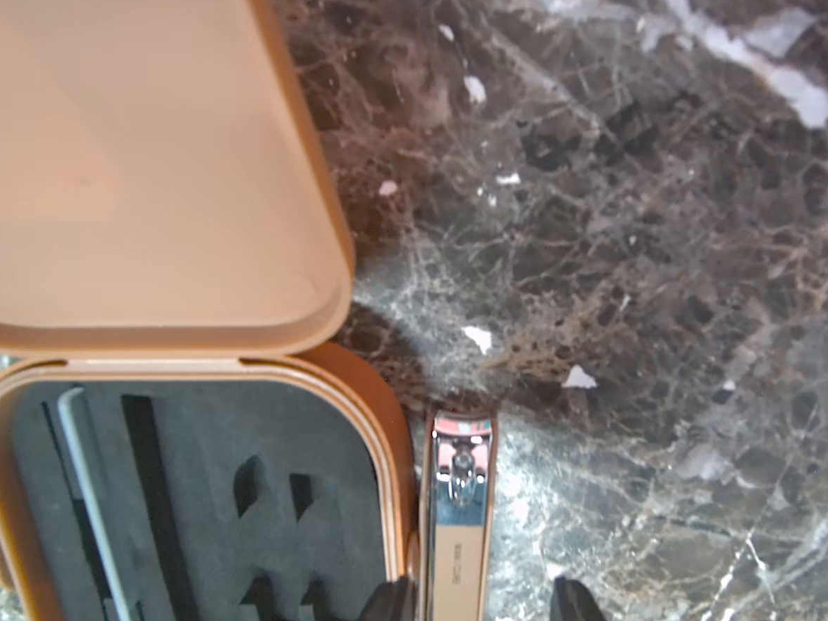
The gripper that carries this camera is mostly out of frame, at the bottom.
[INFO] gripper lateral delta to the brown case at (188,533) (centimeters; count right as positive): -7.9
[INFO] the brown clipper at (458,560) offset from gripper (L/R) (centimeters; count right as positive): -0.6
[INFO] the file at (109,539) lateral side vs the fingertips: left
